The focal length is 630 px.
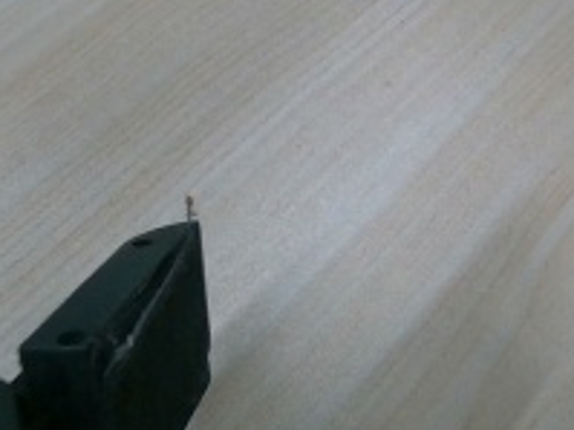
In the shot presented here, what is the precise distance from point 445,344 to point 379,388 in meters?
0.01

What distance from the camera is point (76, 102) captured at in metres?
0.14

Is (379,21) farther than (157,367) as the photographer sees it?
Yes

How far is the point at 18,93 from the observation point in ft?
0.47

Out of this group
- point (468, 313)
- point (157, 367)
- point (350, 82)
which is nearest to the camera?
point (157, 367)

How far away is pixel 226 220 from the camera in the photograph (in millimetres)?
131

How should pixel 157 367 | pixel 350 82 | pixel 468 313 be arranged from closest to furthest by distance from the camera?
pixel 157 367, pixel 468 313, pixel 350 82

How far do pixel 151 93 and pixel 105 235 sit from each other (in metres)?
0.03

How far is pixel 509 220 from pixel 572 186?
1.7 centimetres

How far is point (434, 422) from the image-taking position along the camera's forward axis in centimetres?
11.3

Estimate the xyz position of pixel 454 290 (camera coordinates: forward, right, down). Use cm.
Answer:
(12.3, 3.4, 1.5)

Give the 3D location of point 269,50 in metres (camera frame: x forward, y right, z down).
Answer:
(0.147, -0.003, -0.038)

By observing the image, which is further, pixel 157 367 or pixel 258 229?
pixel 258 229

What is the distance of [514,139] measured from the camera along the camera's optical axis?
0.444ft

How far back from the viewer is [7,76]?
146 mm

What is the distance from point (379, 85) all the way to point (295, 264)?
4.7 centimetres

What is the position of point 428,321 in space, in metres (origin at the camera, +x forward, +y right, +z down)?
(0.121, 0.028, 0.021)

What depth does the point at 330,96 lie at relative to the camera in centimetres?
14.1

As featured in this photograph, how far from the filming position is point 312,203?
13.1 centimetres

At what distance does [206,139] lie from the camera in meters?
0.14

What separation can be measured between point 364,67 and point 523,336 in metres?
0.07

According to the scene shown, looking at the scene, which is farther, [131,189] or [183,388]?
[131,189]

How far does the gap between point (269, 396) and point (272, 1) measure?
0.302 feet
